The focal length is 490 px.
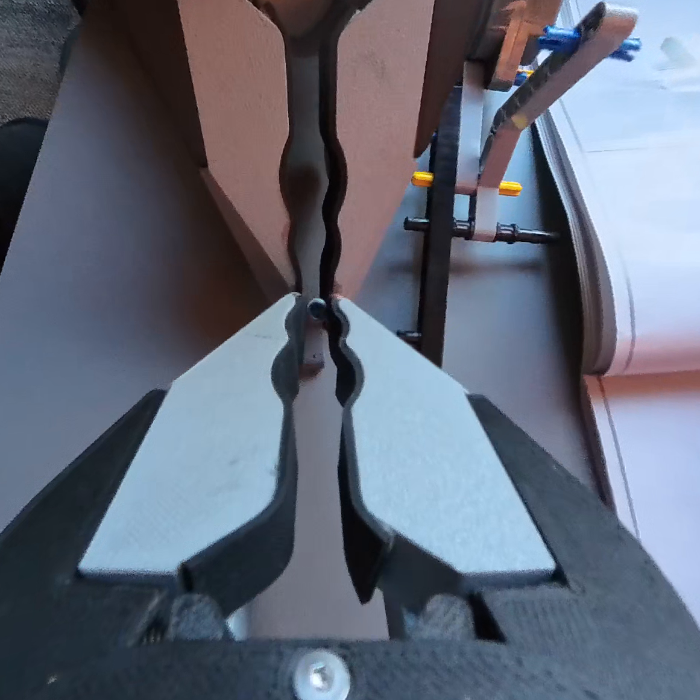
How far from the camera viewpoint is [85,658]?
5.3 cm

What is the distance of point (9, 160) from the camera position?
376 millimetres

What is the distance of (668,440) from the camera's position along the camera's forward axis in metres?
0.176

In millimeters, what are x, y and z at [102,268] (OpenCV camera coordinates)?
(-98, -33, 183)

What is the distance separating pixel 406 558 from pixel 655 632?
0.098 ft

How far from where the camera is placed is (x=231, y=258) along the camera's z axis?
0.186 m

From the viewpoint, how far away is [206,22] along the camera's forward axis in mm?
115

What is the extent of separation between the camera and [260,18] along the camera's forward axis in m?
0.117

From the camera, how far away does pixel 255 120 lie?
128 millimetres

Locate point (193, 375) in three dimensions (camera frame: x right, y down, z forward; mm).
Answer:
(-33, 5, 98)

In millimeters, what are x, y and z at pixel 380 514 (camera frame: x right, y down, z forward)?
(4, 24, 72)

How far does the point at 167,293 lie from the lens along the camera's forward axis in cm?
18.2

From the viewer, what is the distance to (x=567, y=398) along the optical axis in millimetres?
181
